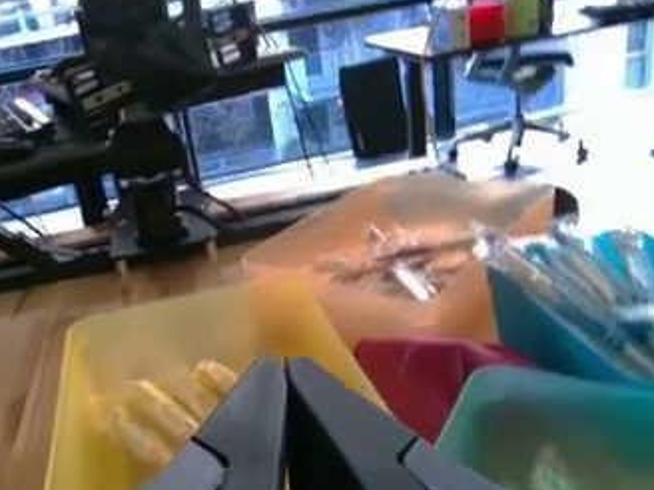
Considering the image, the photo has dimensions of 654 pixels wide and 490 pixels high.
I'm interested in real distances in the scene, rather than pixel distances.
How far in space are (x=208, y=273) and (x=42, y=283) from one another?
0.674 ft

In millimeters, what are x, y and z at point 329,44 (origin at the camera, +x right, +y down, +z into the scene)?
(0, -1091, 3613)

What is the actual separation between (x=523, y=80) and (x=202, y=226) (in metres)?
3.095

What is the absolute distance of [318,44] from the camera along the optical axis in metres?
3.602

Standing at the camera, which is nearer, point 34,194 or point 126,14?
point 126,14

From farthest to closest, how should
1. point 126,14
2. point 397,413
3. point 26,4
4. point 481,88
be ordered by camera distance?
point 481,88
point 26,4
point 126,14
point 397,413

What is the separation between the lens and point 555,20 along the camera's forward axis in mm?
2506

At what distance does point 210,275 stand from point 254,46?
0.241 m

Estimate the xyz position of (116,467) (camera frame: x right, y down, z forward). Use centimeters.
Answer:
(-14.2, 15.0, 41.5)

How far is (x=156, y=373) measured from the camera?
50.0 centimetres

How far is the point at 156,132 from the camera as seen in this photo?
69.4 centimetres

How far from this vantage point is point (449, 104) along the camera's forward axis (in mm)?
3754

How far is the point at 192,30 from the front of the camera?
56.1cm

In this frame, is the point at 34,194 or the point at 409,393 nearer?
the point at 409,393

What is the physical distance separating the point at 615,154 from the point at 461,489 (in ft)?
12.107

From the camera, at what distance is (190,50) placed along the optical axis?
55.0 cm

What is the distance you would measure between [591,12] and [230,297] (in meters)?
2.443

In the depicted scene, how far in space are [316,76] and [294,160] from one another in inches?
18.70

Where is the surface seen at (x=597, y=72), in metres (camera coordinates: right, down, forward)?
(1.495, -0.968, 3.936)

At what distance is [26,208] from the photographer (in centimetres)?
110.3

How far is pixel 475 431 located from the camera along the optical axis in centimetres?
37.6

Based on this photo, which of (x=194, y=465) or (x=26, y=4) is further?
(x=26, y=4)

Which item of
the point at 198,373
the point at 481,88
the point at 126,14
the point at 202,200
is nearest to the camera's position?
the point at 198,373
